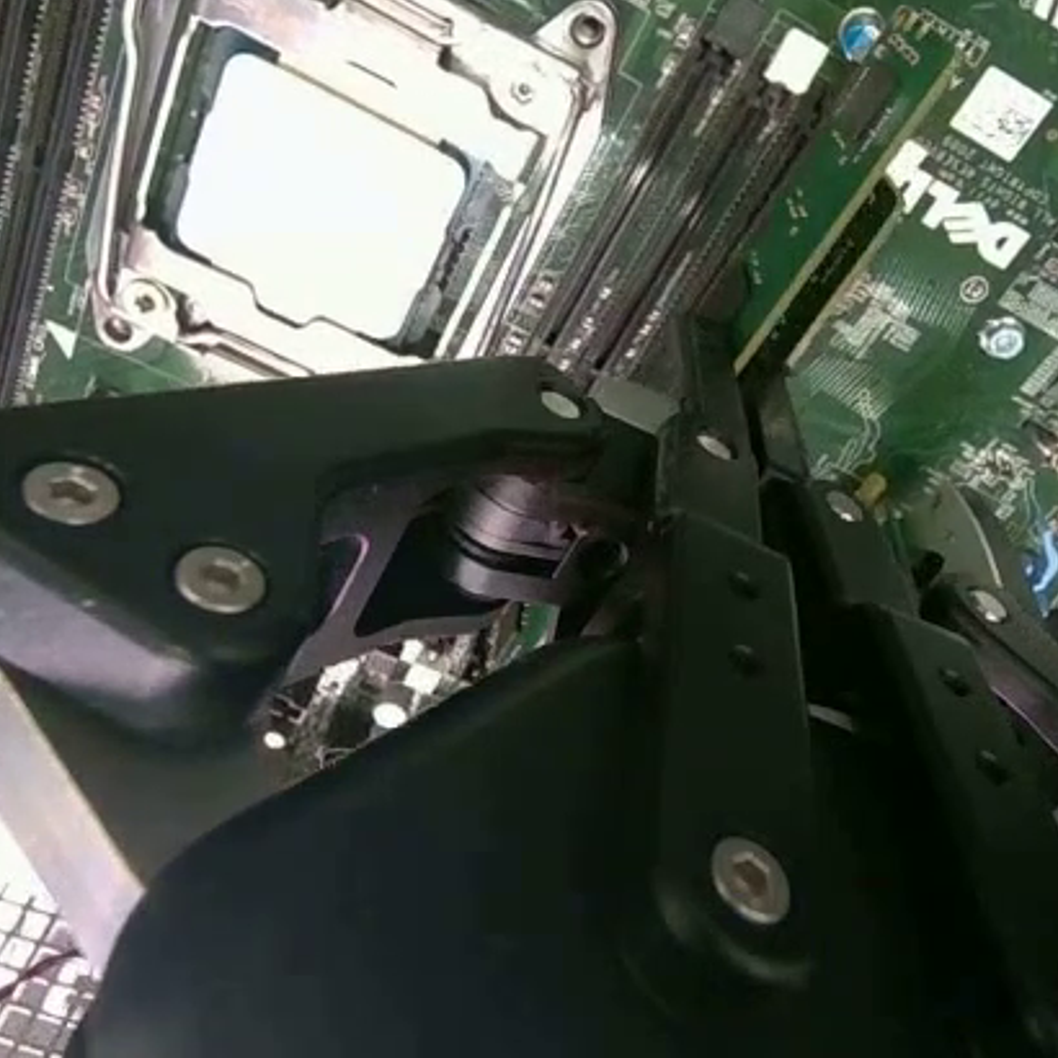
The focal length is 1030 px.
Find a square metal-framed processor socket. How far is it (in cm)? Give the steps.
Location: (344, 161)
Edges: (124, 50), (540, 250)
Size in pixels = √((540 - 124)² + (250 - 50)²) = 462 px
Physical size ≈ 7.6 cm
Distance = focal length × physical size / size in pixels = 1030 × 7.6 / 462 = 16.9 cm
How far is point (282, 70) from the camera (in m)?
0.165
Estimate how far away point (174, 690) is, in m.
0.068
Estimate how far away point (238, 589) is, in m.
0.073
